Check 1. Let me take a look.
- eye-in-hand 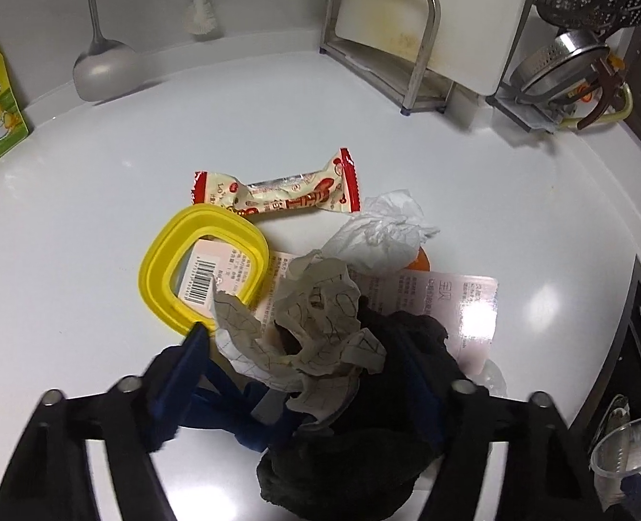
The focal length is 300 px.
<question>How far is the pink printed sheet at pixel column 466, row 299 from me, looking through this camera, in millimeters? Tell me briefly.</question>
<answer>About 141 millimeters.</answer>
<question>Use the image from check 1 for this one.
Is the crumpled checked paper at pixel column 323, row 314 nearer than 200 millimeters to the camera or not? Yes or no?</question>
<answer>yes</answer>
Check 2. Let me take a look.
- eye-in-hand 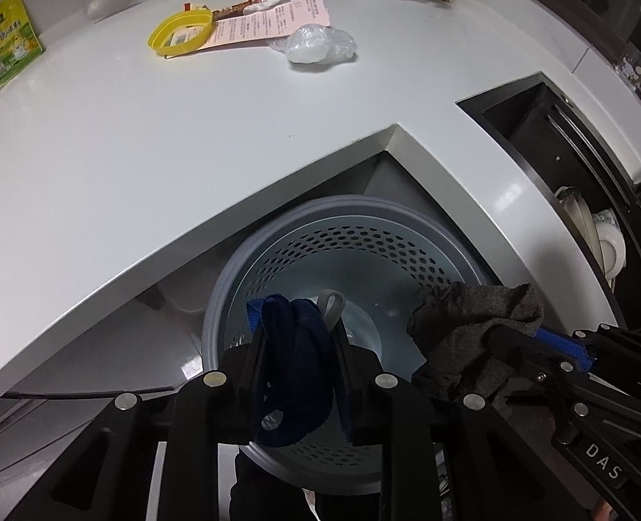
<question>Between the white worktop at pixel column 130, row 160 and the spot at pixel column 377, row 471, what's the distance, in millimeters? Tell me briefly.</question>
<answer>Somewhere around 318 millimeters.</answer>
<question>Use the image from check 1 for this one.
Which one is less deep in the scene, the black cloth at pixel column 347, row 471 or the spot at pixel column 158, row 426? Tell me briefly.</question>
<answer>The spot at pixel column 158, row 426 is in front.</answer>
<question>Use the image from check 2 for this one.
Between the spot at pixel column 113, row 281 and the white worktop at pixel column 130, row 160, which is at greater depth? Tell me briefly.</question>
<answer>The white worktop at pixel column 130, row 160.</answer>
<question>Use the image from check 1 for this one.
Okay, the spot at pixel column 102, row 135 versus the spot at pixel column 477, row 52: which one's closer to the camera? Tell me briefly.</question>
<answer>The spot at pixel column 477, row 52 is nearer.</answer>
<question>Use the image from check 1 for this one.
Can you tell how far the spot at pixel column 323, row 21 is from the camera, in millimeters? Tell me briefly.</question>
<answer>About 355 millimeters from the camera.</answer>
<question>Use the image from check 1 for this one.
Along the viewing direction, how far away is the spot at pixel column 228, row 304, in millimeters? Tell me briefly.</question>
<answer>The spot at pixel column 228, row 304 sits about 98 millimeters away.</answer>
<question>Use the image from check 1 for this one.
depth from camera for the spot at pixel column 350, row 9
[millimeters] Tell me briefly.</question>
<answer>Approximately 303 millimeters.</answer>
